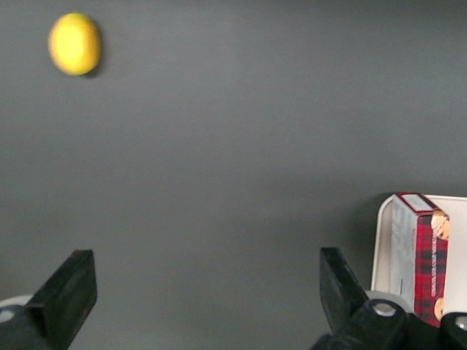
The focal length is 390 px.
If you want to line up with the lemon located at (x=76, y=45), is it a left or a right move?
left
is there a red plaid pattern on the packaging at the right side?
yes, the packaging on the right has a red plaid pattern.
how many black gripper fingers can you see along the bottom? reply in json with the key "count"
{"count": 2}
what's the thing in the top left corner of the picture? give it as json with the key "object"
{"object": "yellow oval thing that looks like a lemon"}
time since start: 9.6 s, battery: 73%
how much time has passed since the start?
9.6 s
